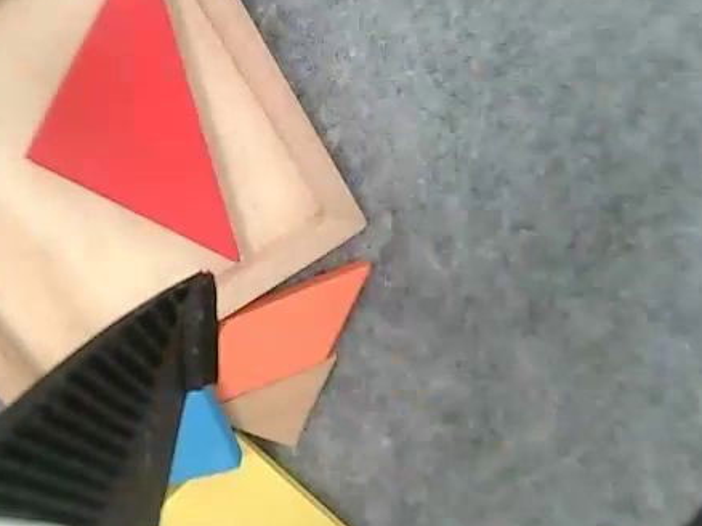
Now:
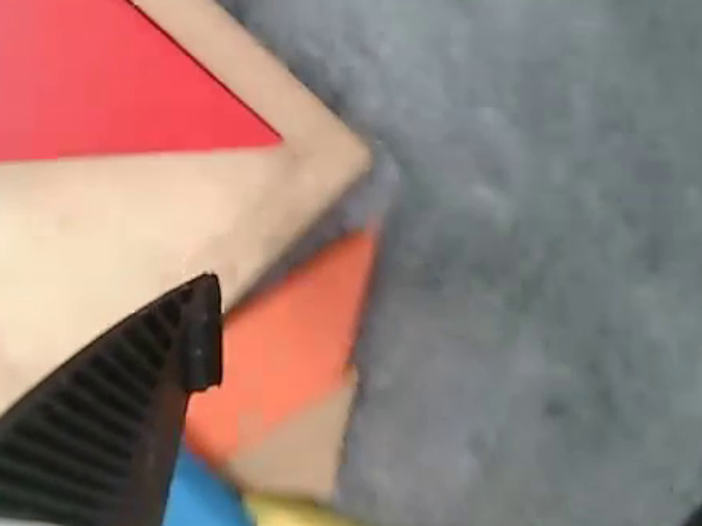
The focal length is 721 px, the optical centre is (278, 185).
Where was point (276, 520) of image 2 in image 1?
[252, 455]
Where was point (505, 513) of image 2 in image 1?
[403, 489]
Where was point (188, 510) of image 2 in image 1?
[199, 431]
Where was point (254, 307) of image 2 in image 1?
[278, 295]
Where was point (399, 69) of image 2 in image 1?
[406, 159]
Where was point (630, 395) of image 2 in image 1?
[501, 414]
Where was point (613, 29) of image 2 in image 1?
[535, 166]
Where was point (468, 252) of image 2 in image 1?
[421, 290]
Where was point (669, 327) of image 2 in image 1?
[534, 371]
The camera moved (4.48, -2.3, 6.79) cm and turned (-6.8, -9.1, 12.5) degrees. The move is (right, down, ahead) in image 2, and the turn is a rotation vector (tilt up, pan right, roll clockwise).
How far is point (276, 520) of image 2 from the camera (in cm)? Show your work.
Same point in image 1: (252, 455)
Lens distortion: small
Corrected for the turn = (252, 455) rotated by (6.8, 9.1, -12.5) degrees = (414, 351)
Shift in y = 351 - 520 = -169 px
Pixels from centre = 351 - 185 = 166 px
Depth = (focal length × move down - pixels from centre × move ahead) / shift = (721 × (-2.3) - 166 × 6.79) / (-169) = (-1658.3 - 1127.14) / (-169) = -2785.44 / (-169) = 16.5 cm
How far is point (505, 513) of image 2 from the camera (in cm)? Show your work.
Same point in image 1: (403, 489)
Lens distortion: small
Corrected for the turn = (403, 489) rotated by (6.8, 9.1, -12.5) degrees = (572, 358)
Shift in y = 358 - 513 = -155 px
Pixels from centre = 358 - 185 = 173 px
Depth = (focal length × move down - pixels from centre × move ahead) / shift = (721 × (-2.3) - 173 × 6.79) / (-155) = (-1658.3 - 1174.67) / (-155) = -2832.97 / (-155) = 18.3 cm
